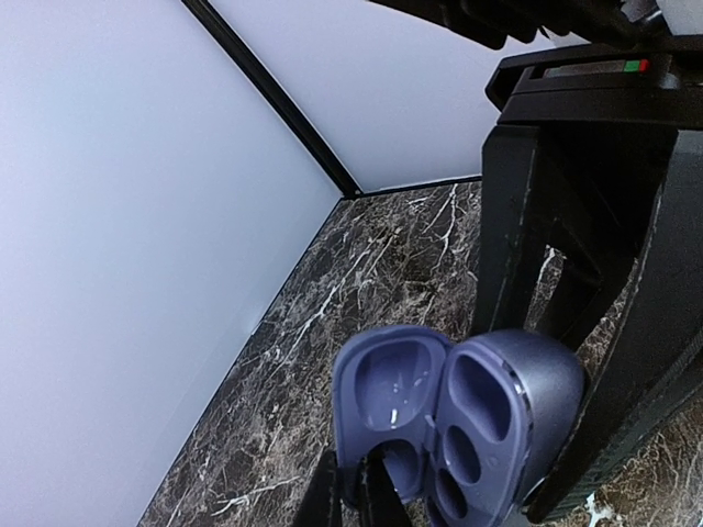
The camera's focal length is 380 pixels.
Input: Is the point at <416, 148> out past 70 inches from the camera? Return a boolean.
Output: false
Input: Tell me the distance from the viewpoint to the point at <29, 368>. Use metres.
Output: 0.435 metres
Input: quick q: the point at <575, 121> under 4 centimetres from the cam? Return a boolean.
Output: false
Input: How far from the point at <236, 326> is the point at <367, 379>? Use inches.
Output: 25.9 inches
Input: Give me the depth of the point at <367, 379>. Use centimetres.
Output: 8.3 centimetres
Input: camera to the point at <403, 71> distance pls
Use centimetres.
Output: 57.0 centimetres
